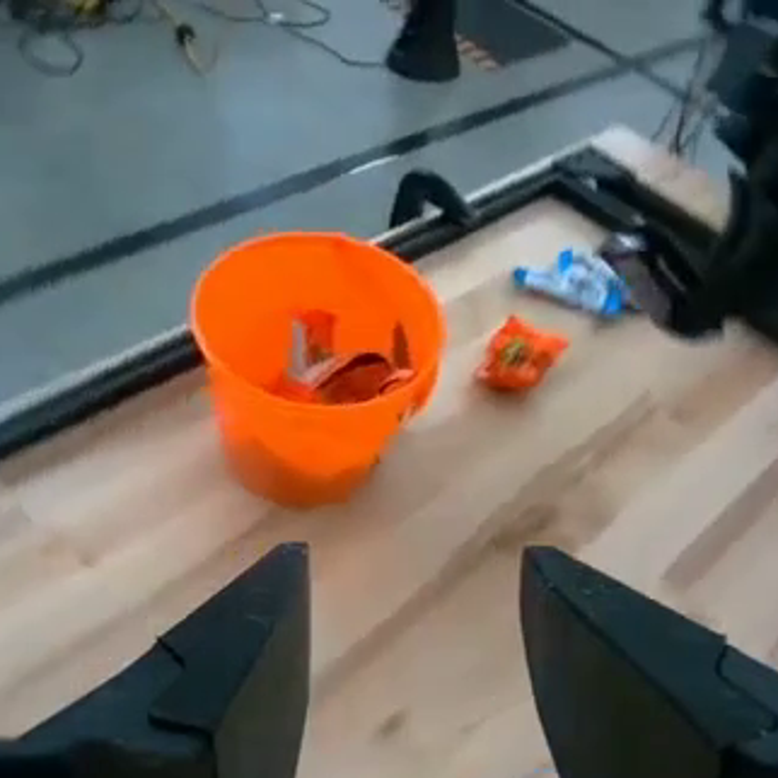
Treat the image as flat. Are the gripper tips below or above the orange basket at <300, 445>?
Below.
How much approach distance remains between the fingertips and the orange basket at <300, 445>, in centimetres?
31.7 centimetres.
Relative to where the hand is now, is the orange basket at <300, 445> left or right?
Left.
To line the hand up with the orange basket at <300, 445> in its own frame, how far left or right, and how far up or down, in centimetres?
Left 3.8 centimetres, down 9.7 centimetres.
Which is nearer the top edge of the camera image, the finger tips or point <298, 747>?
The finger tips.
